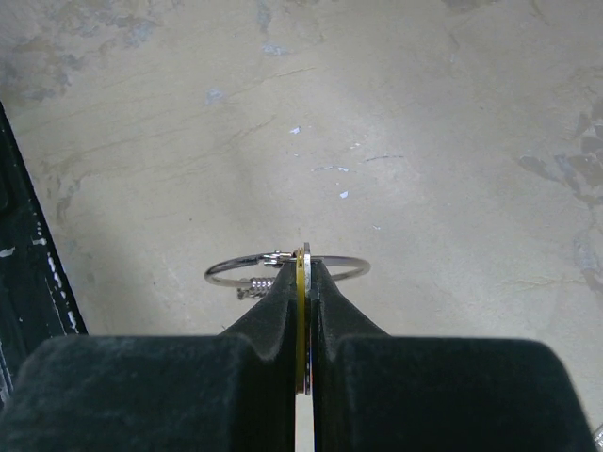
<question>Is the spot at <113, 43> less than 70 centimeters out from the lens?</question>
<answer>Yes.</answer>
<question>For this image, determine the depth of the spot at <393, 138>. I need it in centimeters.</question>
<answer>30.7 centimeters.</answer>
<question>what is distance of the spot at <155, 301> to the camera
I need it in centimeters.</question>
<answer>29.1 centimeters.</answer>
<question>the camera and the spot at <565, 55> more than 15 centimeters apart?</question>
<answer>Yes.</answer>
